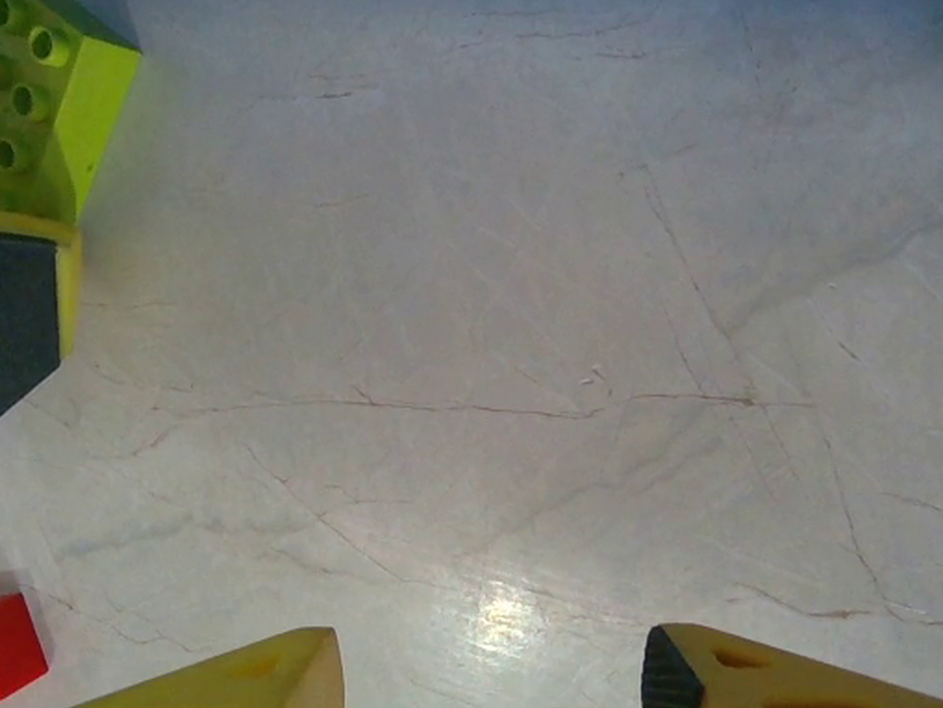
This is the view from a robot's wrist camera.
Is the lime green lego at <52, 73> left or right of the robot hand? Going by the photo, left.
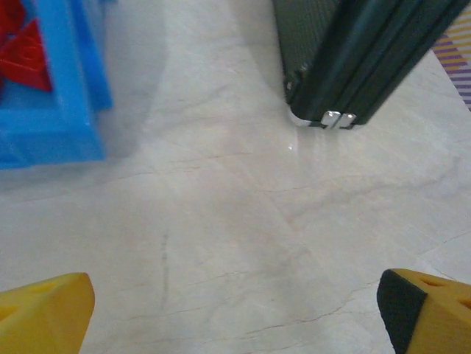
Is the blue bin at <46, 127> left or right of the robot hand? Going by the photo, left.
